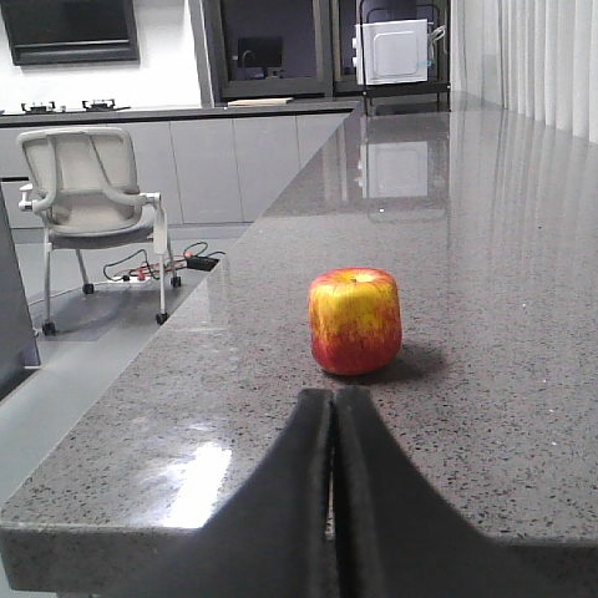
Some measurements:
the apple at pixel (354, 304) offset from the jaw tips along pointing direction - 26.1 cm.
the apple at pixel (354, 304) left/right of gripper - Right.
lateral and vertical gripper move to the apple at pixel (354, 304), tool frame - Right 1.4 cm / down 8.7 cm.
